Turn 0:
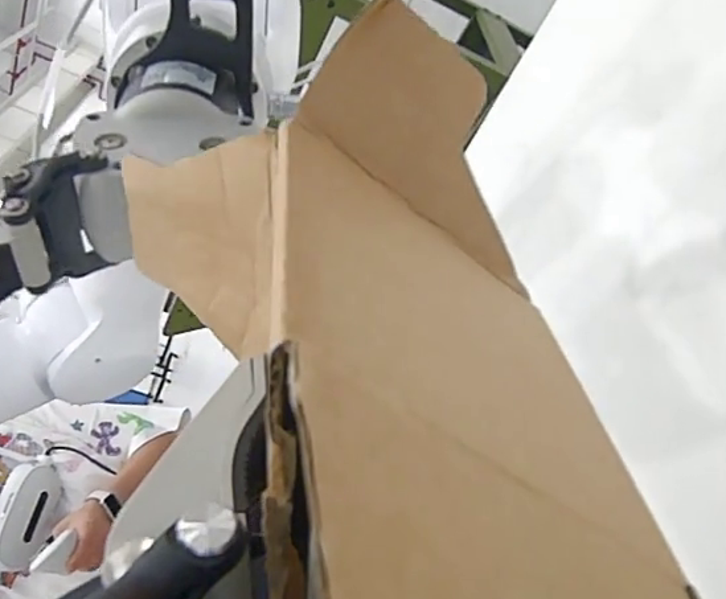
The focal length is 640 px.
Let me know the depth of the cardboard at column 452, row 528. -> 71 mm
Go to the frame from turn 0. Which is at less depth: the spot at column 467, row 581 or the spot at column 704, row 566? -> the spot at column 467, row 581
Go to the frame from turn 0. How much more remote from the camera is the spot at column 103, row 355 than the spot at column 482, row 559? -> 390 mm
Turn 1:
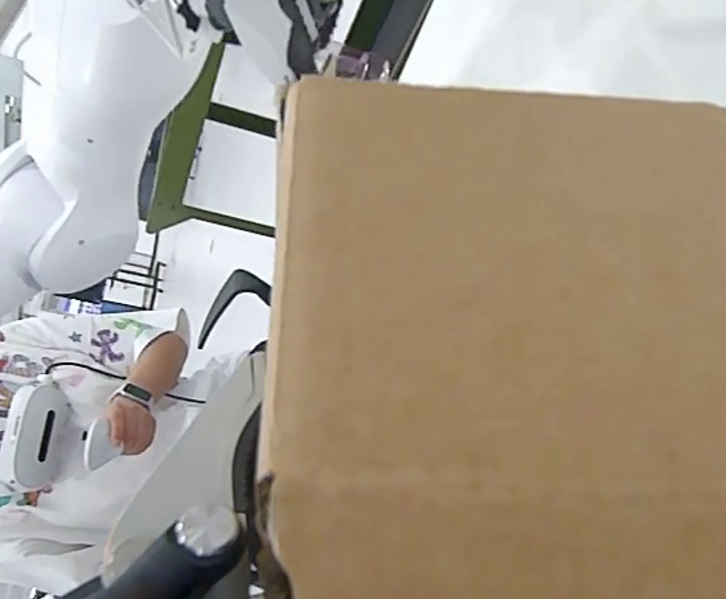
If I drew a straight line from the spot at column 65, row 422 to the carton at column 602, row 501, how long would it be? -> 930 mm
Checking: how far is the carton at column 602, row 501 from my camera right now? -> 62 mm
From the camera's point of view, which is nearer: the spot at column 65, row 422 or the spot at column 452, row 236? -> the spot at column 452, row 236
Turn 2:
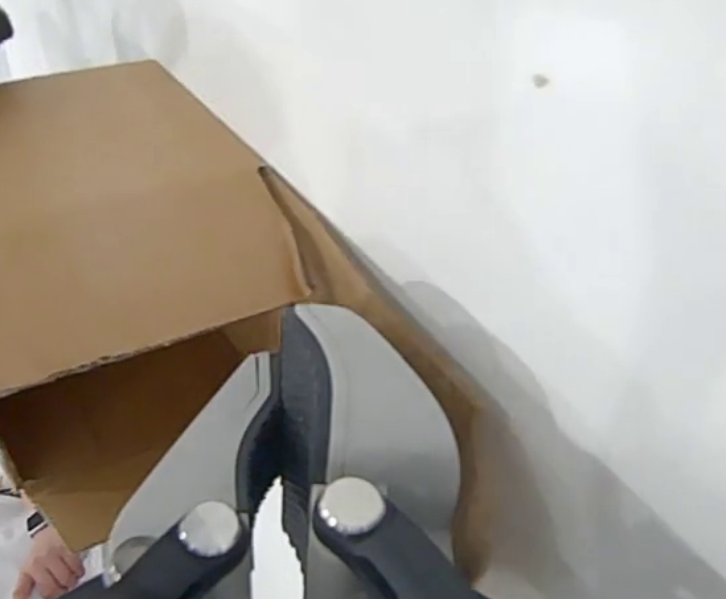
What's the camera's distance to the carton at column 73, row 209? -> 128 mm
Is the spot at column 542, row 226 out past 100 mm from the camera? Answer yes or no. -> no
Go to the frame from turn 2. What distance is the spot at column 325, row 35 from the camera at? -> 105 mm
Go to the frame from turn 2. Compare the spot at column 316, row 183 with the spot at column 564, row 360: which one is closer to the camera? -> the spot at column 564, row 360
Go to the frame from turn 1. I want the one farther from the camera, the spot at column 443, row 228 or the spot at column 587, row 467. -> the spot at column 443, row 228
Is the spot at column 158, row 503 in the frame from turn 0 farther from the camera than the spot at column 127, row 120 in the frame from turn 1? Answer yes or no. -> no
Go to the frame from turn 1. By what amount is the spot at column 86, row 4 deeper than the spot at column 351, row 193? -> 246 mm
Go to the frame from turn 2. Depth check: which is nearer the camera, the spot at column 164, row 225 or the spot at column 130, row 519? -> the spot at column 130, row 519
